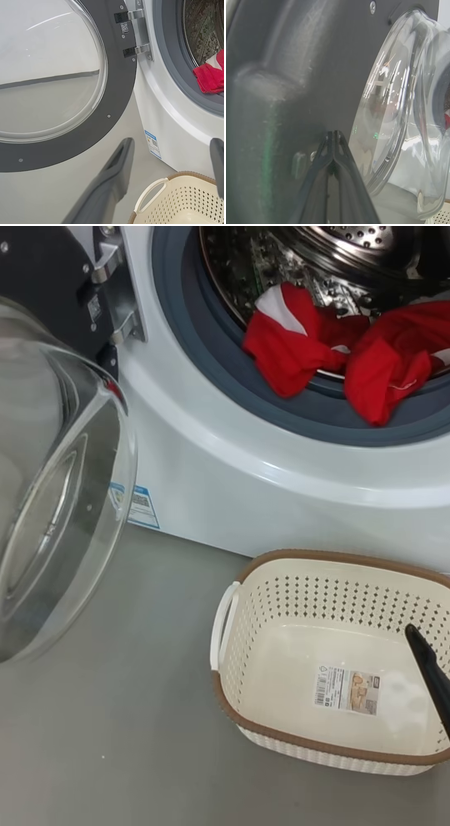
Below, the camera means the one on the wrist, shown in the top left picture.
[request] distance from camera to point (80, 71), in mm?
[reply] Roughly 434mm.
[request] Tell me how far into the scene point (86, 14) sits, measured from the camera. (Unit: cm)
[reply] Roughly 38.5cm.
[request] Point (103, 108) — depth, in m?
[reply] Roughly 0.464m.
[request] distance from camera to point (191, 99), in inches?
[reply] Roughly 15.4in.
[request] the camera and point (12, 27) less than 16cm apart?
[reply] No.
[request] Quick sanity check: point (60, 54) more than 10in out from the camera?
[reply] Yes.
